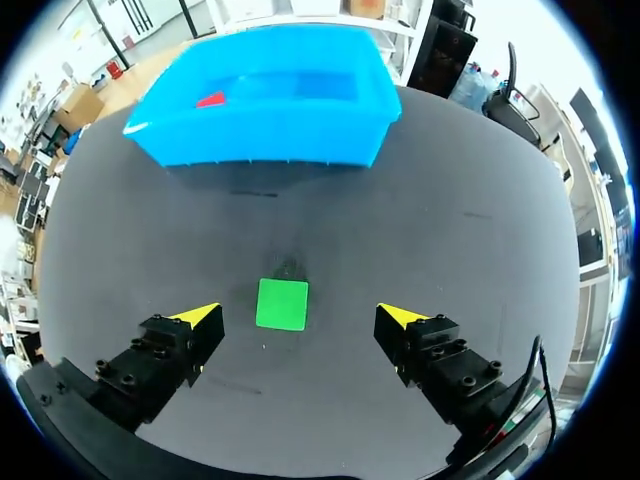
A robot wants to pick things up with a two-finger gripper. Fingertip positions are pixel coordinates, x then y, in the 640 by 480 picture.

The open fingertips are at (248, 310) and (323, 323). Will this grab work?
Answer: Yes

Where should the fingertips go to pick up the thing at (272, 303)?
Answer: [[250, 299], [323, 304]]

